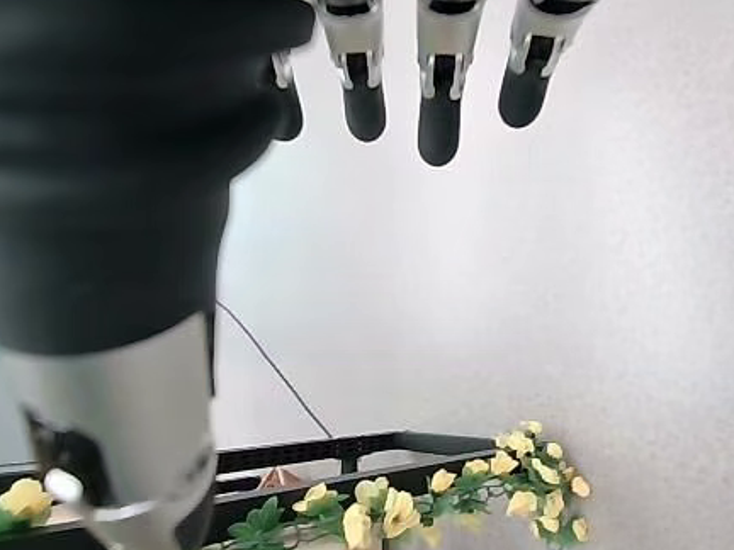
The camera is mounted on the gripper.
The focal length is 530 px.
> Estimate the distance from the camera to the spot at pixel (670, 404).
651 millimeters
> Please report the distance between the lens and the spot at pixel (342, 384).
1128 millimeters
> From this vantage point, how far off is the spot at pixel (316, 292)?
1260 millimeters
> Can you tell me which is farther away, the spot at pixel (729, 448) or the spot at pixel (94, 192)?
The spot at pixel (729, 448)
